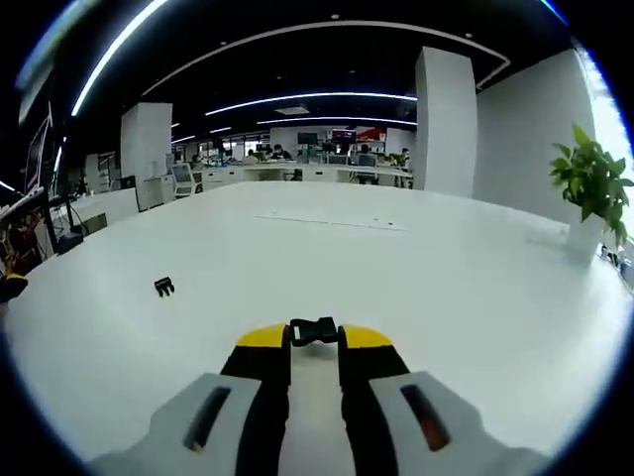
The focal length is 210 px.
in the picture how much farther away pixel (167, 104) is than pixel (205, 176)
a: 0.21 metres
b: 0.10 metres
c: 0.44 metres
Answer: c: 0.44 metres
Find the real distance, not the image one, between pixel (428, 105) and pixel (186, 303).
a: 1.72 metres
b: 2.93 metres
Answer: b: 2.93 metres
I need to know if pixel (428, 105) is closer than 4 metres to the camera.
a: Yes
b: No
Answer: a: Yes
